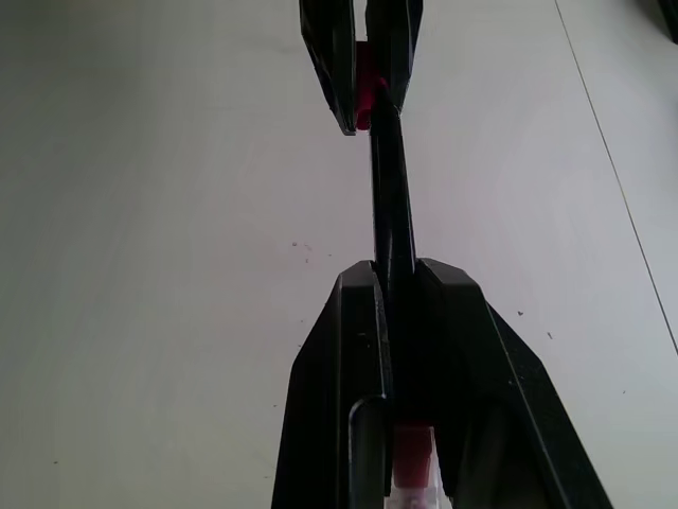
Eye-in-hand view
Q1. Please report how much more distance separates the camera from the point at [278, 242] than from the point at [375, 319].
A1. 5.7 in

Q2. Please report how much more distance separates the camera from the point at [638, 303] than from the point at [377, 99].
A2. 6.1 in

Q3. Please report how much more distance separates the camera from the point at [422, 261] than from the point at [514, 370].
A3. 1.2 in

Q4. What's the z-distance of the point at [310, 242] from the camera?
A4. 8.5 in

